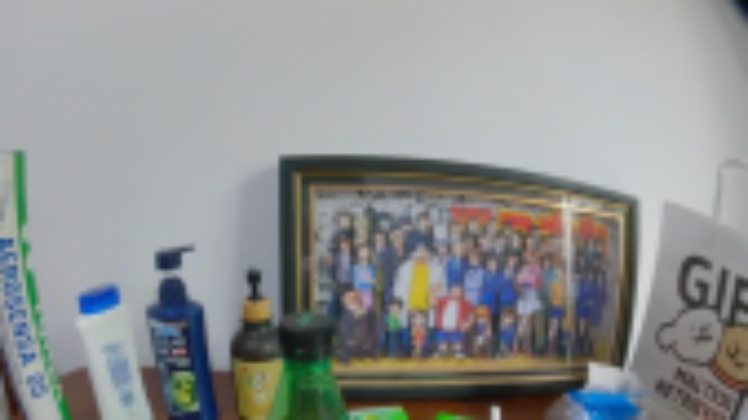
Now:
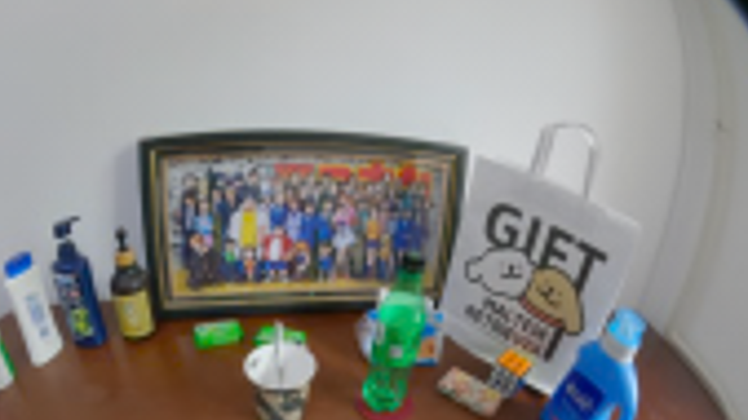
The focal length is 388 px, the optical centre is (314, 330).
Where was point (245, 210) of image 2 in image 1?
[416, 261]
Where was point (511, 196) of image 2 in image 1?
[700, 246]
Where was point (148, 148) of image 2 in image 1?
[291, 169]
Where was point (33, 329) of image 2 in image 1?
[112, 392]
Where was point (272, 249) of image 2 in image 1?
[447, 315]
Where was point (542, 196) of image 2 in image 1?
[726, 243]
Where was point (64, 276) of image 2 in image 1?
[165, 325]
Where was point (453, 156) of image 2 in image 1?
[626, 208]
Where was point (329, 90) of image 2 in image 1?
[500, 124]
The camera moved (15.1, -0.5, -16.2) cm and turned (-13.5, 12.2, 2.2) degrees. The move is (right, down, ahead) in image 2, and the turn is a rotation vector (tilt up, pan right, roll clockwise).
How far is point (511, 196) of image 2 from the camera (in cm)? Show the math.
In image 1: (700, 246)
Lens distortion: too large to triangulate
Estimated depth: about 54.3 cm
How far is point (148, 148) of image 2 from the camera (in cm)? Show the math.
In image 1: (291, 169)
Lens distortion: too large to triangulate
Estimated depth: about 56.8 cm
